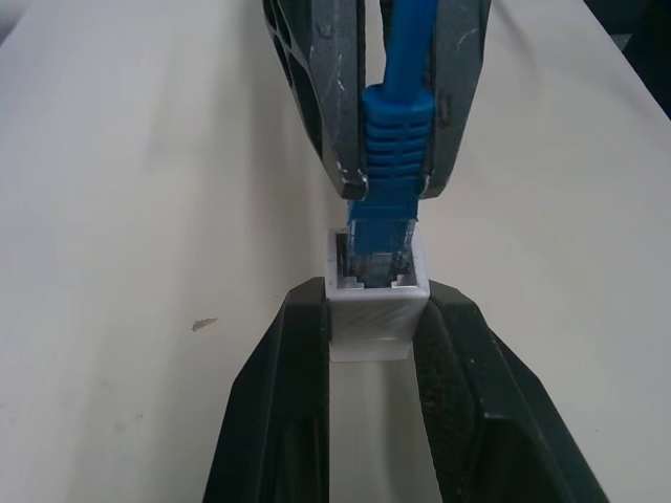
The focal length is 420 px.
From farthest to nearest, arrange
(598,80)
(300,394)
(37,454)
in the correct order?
(598,80)
(37,454)
(300,394)

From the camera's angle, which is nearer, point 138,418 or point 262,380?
point 262,380

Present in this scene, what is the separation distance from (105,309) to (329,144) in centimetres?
8.8

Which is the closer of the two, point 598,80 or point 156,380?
point 156,380

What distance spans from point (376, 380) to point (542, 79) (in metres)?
0.15

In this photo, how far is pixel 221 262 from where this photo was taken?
0.399 ft

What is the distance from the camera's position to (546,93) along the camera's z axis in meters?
0.17

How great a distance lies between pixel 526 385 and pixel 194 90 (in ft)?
0.54

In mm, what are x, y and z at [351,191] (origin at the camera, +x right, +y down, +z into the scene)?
(2, -10, 64)

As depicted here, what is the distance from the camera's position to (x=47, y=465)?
0.09 meters

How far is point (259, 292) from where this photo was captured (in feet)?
0.38

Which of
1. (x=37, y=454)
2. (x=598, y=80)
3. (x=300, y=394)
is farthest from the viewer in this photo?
(x=598, y=80)

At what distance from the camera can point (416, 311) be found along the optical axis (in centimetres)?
8.6

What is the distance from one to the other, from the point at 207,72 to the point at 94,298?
110 millimetres

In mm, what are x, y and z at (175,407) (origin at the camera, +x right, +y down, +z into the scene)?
(-39, 37, 99)

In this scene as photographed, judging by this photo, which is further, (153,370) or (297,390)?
(153,370)

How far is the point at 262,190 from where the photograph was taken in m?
0.14

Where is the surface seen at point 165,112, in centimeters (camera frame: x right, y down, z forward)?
(-6.7, -5.6, 16.3)

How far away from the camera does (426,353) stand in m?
0.08

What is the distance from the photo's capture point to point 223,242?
12.6 cm

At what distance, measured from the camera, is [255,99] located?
166 millimetres

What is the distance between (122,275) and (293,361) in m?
0.08

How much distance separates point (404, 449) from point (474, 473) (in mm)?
30
